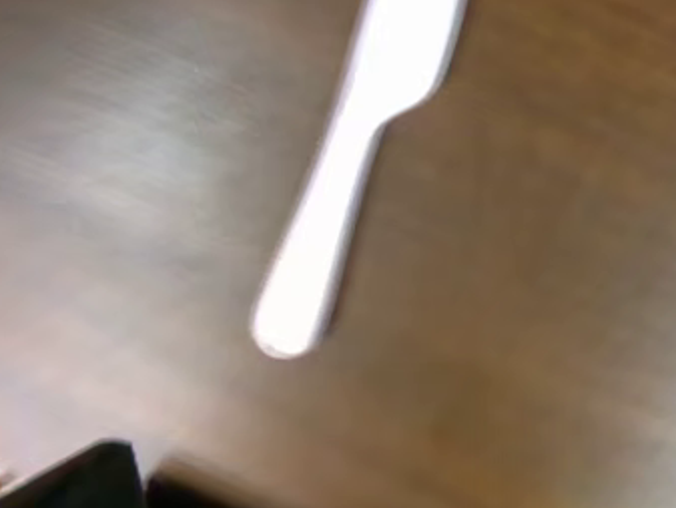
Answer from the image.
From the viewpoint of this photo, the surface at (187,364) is 26.2 cm away.
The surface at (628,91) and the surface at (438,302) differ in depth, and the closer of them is the surface at (628,91).
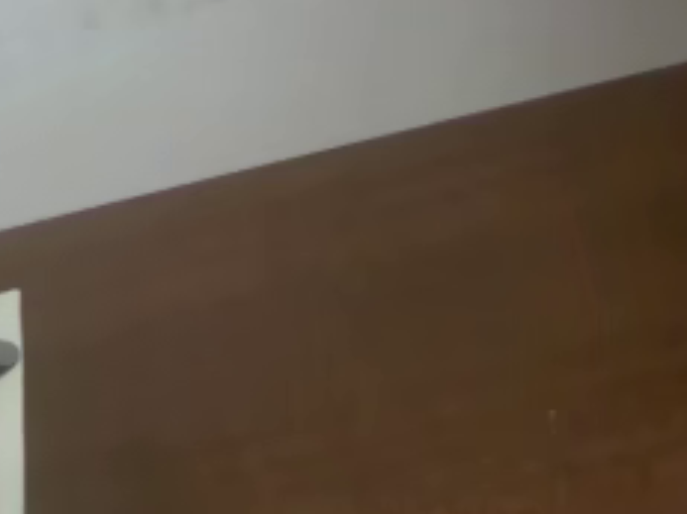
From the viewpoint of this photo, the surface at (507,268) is 46.8 cm away.
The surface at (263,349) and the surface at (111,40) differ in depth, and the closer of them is the surface at (263,349).
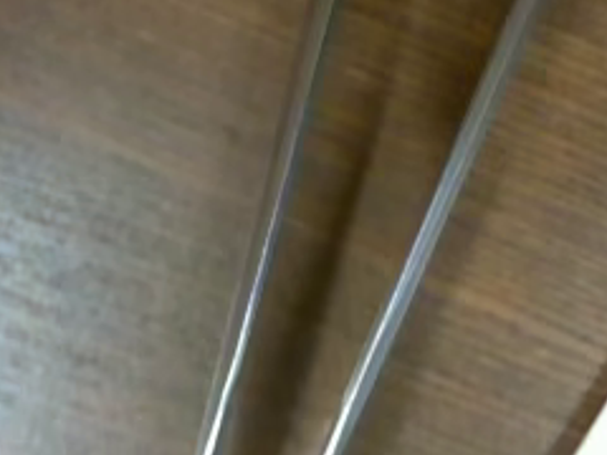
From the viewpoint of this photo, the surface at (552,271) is 14.4 cm away.
